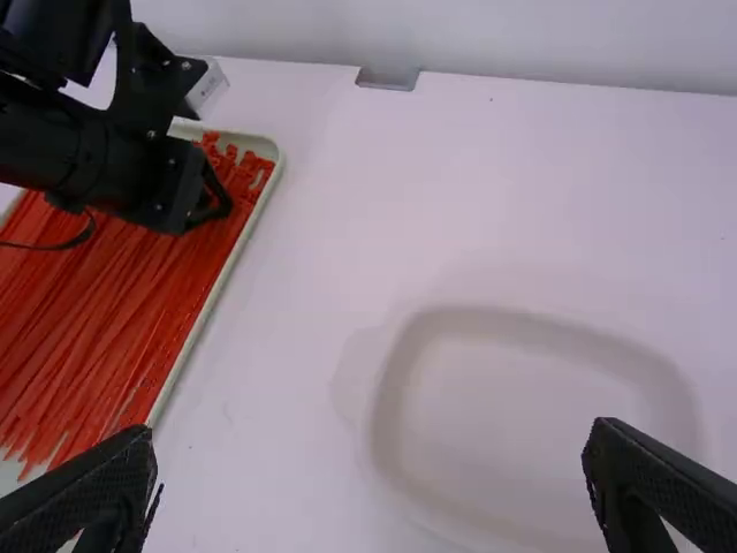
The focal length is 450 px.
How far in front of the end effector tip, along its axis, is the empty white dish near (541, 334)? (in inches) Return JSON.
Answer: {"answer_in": 7.5}
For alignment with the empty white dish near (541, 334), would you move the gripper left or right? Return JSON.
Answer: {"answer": "right"}
